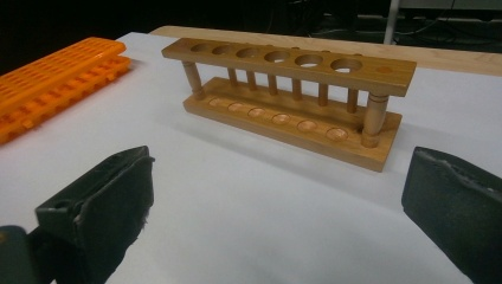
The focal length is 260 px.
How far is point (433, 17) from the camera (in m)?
1.707
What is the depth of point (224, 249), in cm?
19.4
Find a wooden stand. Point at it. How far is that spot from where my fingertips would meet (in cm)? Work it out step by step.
Where the fingertips would meet: at (270, 156), depth ~ 11.2 cm
Wooden stand: at (347, 131), depth ~ 24.1 cm
Ahead = object depth - fingertip depth = 24.1 - 11.2 = 12.9 cm
Right of the fingertips ~ 8.2 cm
Down from the fingertips ~ -1.6 cm
Distance = sqrt(ahead**2 + right**2 + down**2) = sqrt(12.9**2 + 8.2**2 + (-1.6)**2) = 15.4 cm
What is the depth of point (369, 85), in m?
0.176
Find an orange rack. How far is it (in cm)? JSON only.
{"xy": [43, 88], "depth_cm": 36.5}
